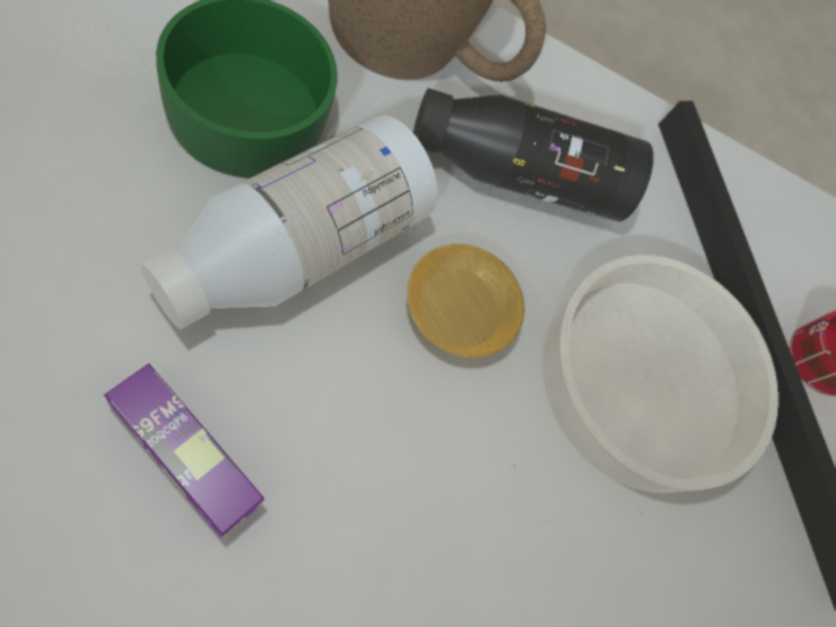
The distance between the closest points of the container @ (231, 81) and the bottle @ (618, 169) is 44 millimetres.
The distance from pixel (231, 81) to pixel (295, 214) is 118 millimetres.
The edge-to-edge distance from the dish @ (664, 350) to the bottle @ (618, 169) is 23 millimetres.
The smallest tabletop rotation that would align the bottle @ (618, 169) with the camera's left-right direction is 9°.
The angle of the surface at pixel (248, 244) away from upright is 58°.
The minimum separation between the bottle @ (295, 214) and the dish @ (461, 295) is 15 millimetres.
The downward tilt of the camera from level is 63°.
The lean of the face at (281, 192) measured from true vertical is 79°.
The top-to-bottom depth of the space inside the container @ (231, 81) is 35 millimetres.
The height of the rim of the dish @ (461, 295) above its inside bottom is 10 millimetres.
